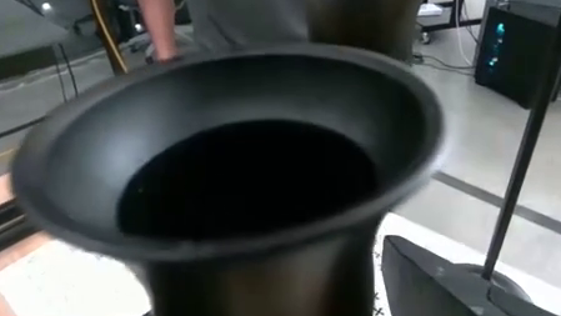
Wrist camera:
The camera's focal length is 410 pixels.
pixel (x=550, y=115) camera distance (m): 2.31
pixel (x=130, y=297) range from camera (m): 0.27
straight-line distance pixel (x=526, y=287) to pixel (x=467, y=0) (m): 3.75
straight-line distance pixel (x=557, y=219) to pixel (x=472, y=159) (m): 0.49
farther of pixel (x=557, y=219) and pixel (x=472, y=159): pixel (x=472, y=159)
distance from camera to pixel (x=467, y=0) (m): 3.41
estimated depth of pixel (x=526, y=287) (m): 0.24
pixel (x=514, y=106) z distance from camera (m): 2.42
